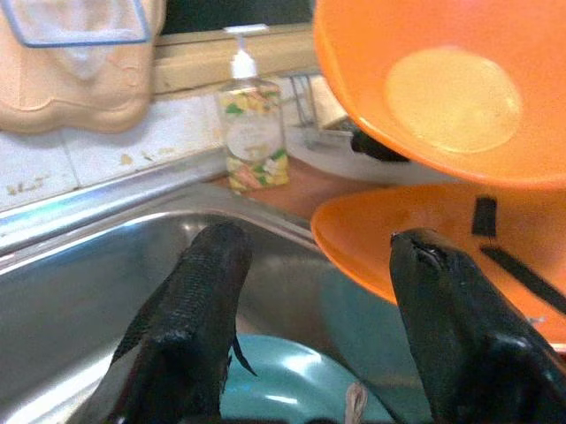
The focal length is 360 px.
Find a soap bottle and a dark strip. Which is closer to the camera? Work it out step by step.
Soap bottle: at (250, 101), depth ≈ 40.0 cm
Dark strip: at (486, 205), depth ≈ 31.6 cm
Comparison: 31.6 < 40.0
Closer to the camera: dark strip
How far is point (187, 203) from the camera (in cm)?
41.0
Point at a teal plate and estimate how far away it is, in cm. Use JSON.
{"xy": [299, 386], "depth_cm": 30.9}
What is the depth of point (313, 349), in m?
0.34
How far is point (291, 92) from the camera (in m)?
0.56
